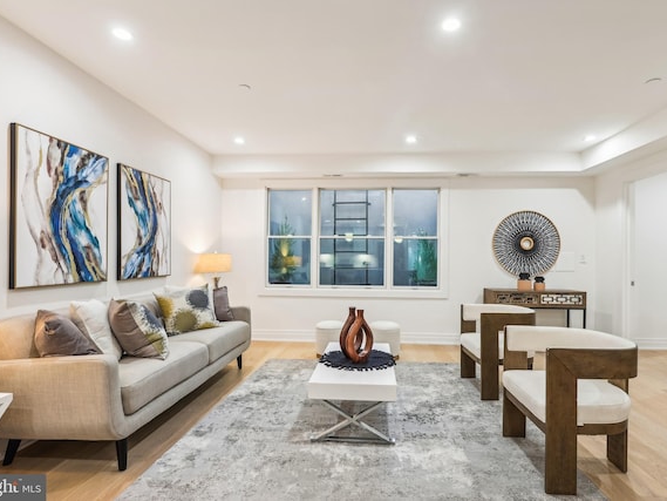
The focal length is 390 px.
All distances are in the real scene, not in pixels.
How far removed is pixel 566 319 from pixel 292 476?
4.77 meters

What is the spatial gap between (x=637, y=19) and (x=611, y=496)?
2635 millimetres

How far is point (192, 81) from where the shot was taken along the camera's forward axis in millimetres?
3193

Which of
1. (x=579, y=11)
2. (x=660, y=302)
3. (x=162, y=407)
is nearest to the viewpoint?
(x=579, y=11)

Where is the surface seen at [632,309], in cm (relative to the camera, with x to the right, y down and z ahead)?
(385, 75, 500)

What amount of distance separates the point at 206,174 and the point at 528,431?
4.65 meters

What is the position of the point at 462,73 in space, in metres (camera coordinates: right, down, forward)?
(0.98, -1.34, 2.95)

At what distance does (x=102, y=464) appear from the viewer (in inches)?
91.1

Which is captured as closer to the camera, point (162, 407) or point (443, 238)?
point (162, 407)

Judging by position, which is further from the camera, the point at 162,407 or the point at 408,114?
the point at 408,114

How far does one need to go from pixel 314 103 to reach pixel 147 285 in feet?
7.92

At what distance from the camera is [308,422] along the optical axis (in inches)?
112

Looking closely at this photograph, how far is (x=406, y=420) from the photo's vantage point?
2.89m

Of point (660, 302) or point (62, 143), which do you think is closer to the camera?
point (62, 143)

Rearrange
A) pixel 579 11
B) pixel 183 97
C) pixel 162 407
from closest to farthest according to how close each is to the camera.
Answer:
pixel 579 11
pixel 162 407
pixel 183 97

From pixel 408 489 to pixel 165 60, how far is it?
317 cm

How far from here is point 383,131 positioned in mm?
4370

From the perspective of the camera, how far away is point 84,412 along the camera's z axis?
6.96ft

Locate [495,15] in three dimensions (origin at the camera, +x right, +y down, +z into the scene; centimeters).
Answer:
(93, -135, 224)

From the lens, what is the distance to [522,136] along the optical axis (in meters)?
4.46

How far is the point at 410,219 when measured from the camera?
228 inches

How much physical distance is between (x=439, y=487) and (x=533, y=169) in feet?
14.4

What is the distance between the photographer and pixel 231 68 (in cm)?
296
